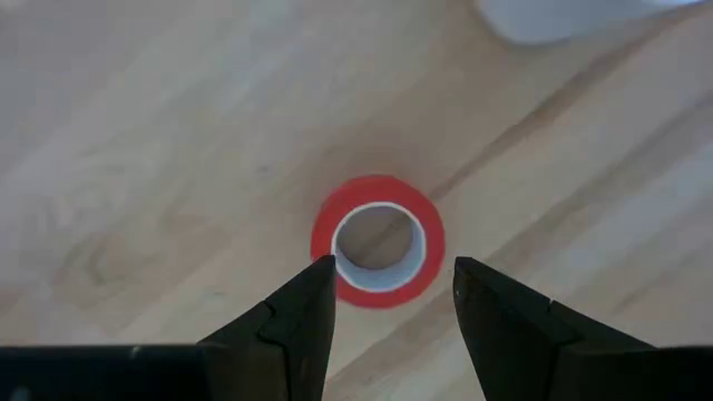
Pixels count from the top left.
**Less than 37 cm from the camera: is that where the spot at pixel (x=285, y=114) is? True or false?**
True.

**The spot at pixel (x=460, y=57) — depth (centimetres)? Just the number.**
17.3

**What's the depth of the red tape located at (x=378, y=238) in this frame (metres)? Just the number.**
0.187

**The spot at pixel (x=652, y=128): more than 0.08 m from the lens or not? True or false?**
True.

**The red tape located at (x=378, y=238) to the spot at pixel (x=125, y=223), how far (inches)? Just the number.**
5.1

